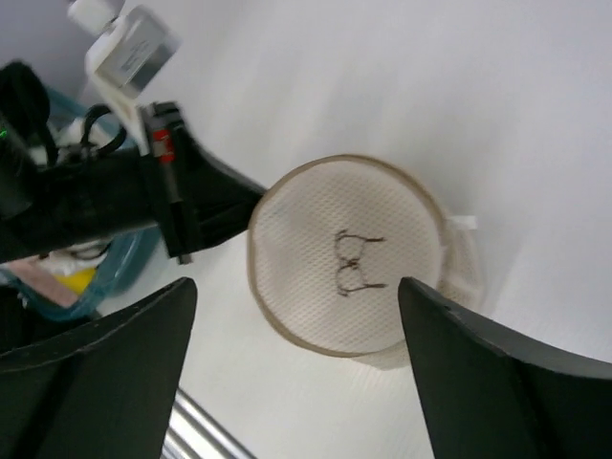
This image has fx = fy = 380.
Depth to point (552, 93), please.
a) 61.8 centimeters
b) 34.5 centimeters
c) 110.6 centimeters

b

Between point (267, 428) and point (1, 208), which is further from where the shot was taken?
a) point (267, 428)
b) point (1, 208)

a

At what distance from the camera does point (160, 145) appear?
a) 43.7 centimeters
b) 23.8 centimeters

b

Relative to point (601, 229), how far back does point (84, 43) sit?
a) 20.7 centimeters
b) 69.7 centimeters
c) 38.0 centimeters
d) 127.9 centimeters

c

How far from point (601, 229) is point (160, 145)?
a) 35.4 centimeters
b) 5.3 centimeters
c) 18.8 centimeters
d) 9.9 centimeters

a

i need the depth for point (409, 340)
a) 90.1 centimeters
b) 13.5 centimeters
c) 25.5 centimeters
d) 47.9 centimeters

b

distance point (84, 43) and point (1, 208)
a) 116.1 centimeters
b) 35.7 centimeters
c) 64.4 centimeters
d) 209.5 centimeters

c

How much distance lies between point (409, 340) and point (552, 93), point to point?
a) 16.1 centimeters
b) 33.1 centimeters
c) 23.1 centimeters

b

